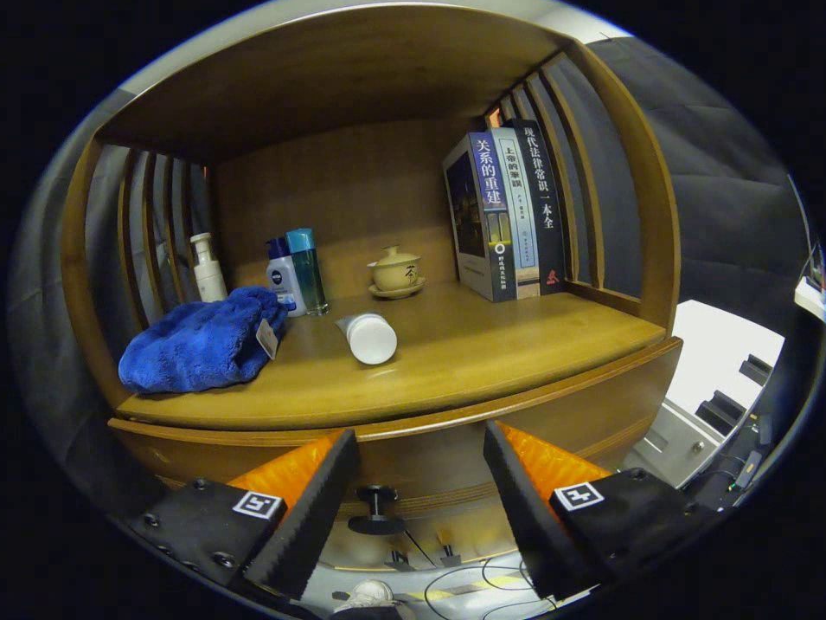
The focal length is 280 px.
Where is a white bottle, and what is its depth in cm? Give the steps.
Pixel: (368, 336)
Endpoints: (349, 348), (390, 326)
Size in pixels = sqrt((390 - 349)**2 + (348 - 326)**2) = 47 px
Actual size ~ 3.6 cm
Depth = focal length * actual size / size in pixels = 280 * 3.6 / 47 = 21.4 cm
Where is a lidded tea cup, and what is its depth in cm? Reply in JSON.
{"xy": [396, 272], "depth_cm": 38.5}
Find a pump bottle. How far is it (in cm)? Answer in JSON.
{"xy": [208, 269], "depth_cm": 36.7}
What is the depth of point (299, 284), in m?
0.392
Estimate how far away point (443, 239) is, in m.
0.459
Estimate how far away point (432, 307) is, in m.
0.343
